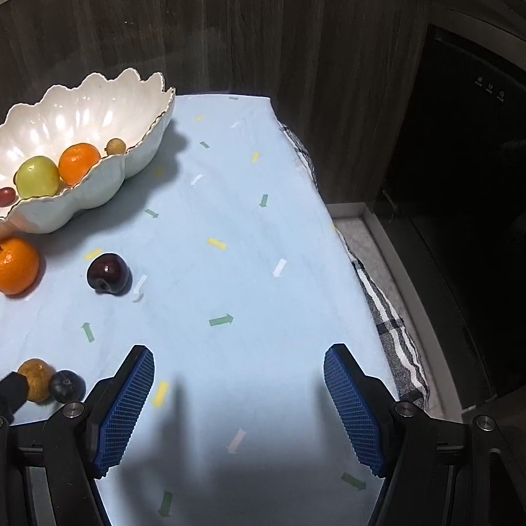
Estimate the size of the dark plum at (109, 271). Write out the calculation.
True size ≈ 2.8 cm
Edges: (109, 252), (109, 294)
Size in the image = 294 - 252 = 42 px
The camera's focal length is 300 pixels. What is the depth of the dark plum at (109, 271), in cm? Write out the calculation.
Distance = focal length * true size / size in the image = 300 * 2.8 / 42 = 20.0 cm
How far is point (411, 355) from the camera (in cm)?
17.2
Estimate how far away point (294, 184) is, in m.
0.25
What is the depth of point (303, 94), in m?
0.55
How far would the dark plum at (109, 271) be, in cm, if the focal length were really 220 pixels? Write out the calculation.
Distance = focal length * true size / size in the image = 220 * 2.8 / 42 = 14.7 cm
